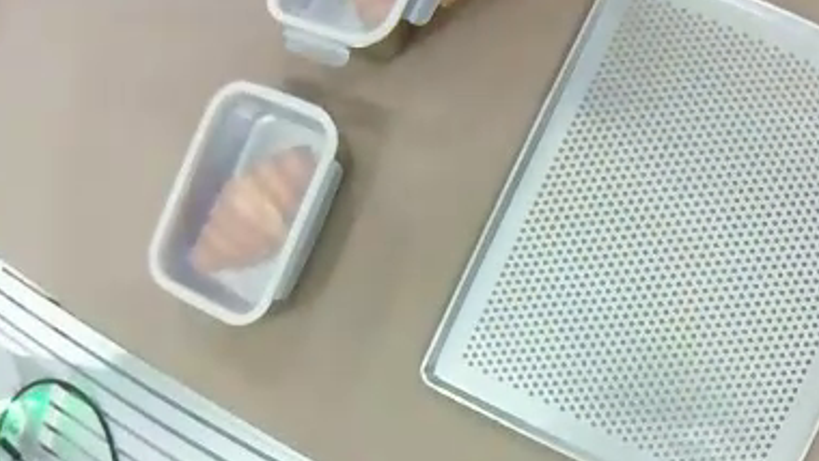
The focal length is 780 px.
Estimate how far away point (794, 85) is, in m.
0.594
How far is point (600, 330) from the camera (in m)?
0.620
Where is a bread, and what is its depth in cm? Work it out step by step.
Location: (253, 212)
Opposite edges: (224, 269), (284, 150)
Apparent span = √((284 - 224)² + (269 - 150)²) = 133 px
True span ≈ 11.8 cm
Distance = focal length × true span / apparent span = 780 × 11.8 / 133 = 69.2 cm
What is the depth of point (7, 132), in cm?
73.9
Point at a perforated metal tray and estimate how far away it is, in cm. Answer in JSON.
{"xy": [660, 309], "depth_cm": 61.2}
